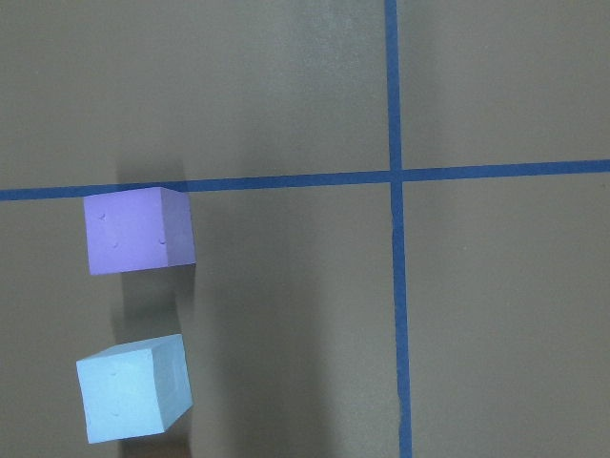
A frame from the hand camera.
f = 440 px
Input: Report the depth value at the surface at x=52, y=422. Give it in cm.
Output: Looks like 38.0 cm.
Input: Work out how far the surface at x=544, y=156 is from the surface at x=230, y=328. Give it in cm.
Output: Estimated: 29.3 cm.
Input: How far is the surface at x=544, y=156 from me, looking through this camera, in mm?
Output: About 353 mm.
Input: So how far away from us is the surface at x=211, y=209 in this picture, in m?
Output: It's roughly 0.372 m from the lens.
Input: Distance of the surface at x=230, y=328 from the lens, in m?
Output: The depth is 0.369 m.
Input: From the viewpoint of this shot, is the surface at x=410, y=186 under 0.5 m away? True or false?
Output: True.
